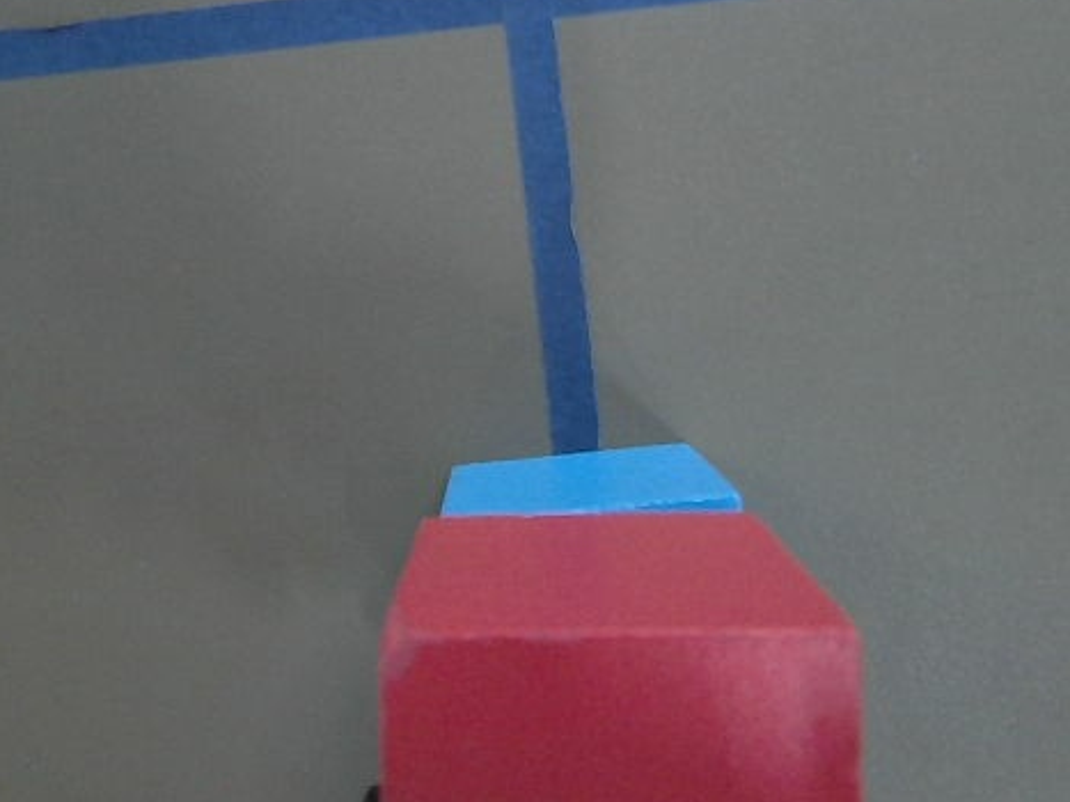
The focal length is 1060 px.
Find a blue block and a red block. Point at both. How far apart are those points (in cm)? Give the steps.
Blue block: at (640, 477), depth ≈ 19.2 cm
Red block: at (583, 661), depth ≈ 10.9 cm
Difference across the image ≈ 1.5 cm
Depth difference = 19.2 - 10.9 = 8.3 cm
Straight-line distance = sqrt(difference across the image^2 + depth difference^2) = sqrt(1.5^2 + 8.3^2) = 8.4 cm
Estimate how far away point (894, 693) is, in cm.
21.7
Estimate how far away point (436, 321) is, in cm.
21.5
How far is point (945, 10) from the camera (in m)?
0.217
